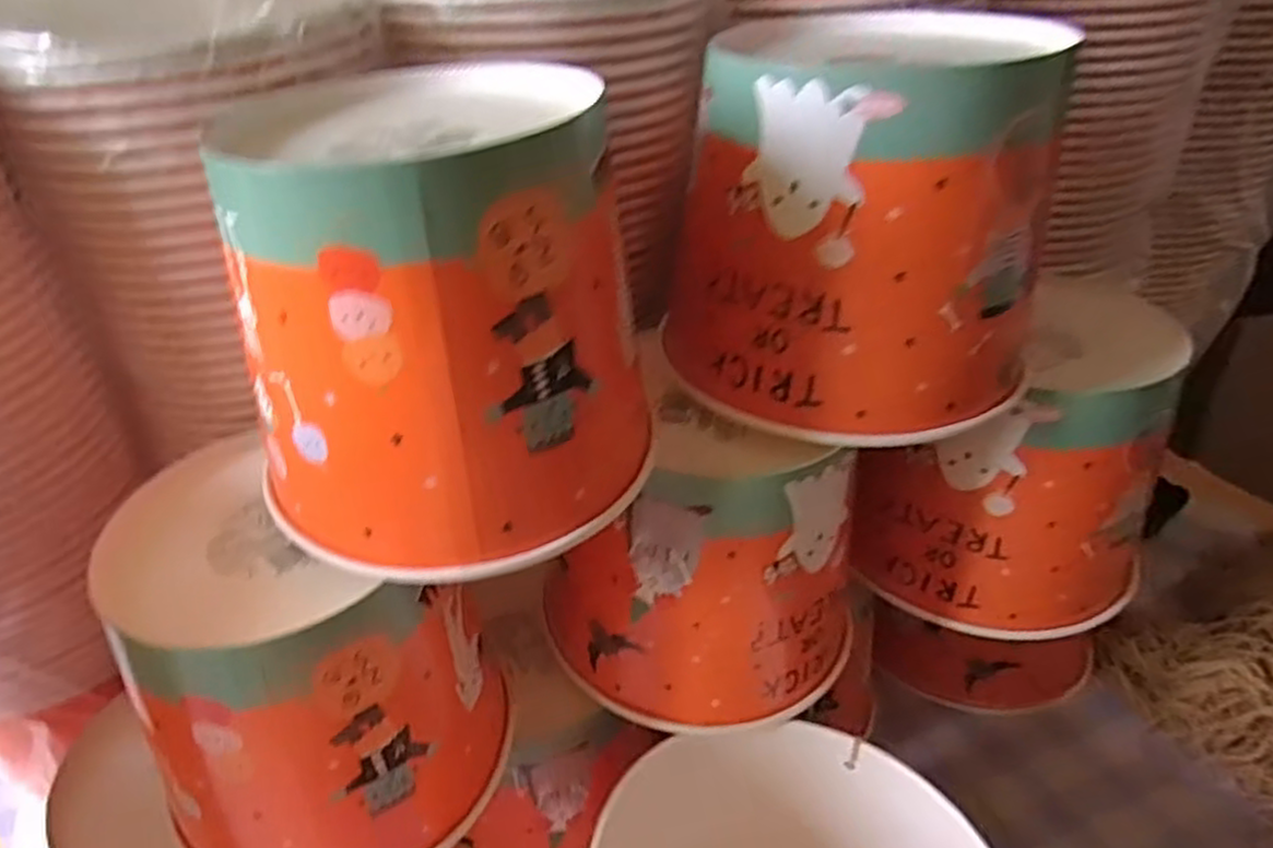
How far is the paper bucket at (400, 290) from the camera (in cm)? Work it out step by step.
Edges: (396, 69), (469, 581)
Actual size ≈ 18.1 cm
Apparent size = √((469 − 396)² + (581 − 69)²) = 517 px
Focal length ≈ 780 px
Depth = focal length × actual size / apparent size = 780 × 18.1 / 517 = 27.3 cm
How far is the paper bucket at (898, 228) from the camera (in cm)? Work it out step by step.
Edges: (871, 10), (871, 446)
Actual size ≈ 17.6 cm
Apparent size = 446 − 10 = 436 px
Depth = focal length × actual size / apparent size = 780 × 17.6 / 436 = 31.5 cm
